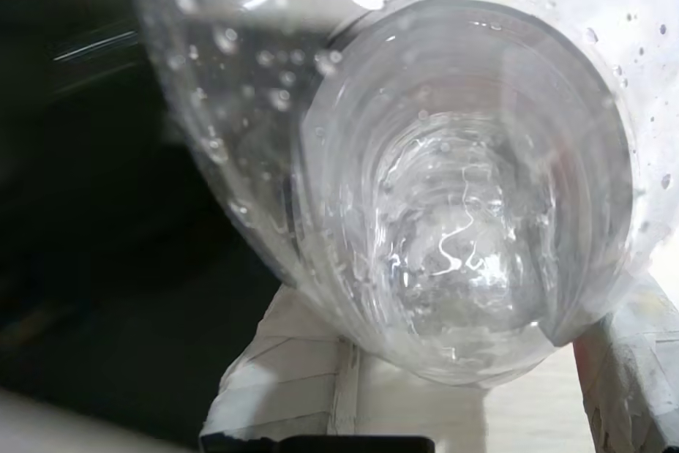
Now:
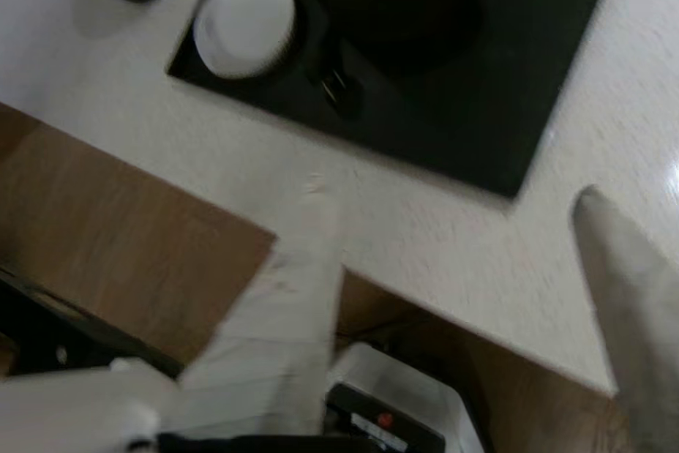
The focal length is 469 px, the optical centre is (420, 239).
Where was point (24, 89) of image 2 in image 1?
out of view
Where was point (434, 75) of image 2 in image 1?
[166, 292]
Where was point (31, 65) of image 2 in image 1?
out of view
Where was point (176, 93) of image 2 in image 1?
out of view
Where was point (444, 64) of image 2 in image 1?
[179, 273]
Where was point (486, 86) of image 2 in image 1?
[243, 304]
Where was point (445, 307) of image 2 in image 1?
out of view
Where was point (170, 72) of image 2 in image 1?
out of view
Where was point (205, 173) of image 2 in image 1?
out of view
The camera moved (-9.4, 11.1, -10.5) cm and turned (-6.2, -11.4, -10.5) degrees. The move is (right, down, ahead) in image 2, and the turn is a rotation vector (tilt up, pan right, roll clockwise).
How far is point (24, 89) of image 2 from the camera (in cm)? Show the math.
Same point in image 1: out of view, so can't triangulate
Depth by eye ≈ 50.7 cm
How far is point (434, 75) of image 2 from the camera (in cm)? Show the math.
Same point in image 1: (166, 292)
Lens distortion: small
With the camera's turn undone = (166, 292) rotated by (6.2, 11.4, 10.5) degrees = (276, 204)
Shift in x = 276 − 434 = -158 px
Pixels from centre = 276 − 420 = -144 px
Depth = (focal length × move right − pixels from centre × move ahead) / shift = (469 × (-9.4) − (-144) × (-10.5)) / (-158) = (-4408.6 − 1512) / (-158) = -5920.6 / (-158) = 37.5 cm
